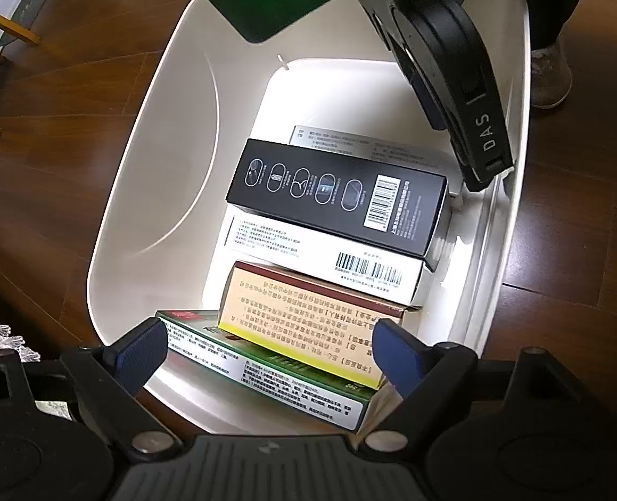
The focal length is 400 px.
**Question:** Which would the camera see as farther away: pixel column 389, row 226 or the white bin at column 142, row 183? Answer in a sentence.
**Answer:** For pixel column 389, row 226 versus the white bin at column 142, row 183, the deeper object is the white bin at column 142, row 183.

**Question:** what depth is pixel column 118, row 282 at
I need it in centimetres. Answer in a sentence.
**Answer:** In camera coordinates, pixel column 118, row 282 has a depth of 26.4 centimetres.

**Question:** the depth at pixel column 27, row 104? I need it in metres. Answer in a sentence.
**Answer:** Relative to the camera, pixel column 27, row 104 sits at a depth of 0.891 metres.

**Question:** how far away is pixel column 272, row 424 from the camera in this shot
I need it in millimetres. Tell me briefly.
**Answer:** Pixel column 272, row 424 sits 186 millimetres from the camera.

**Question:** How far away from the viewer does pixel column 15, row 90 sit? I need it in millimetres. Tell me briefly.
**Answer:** The depth of pixel column 15, row 90 is 967 millimetres.

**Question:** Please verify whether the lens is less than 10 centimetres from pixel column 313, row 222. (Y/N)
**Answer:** N

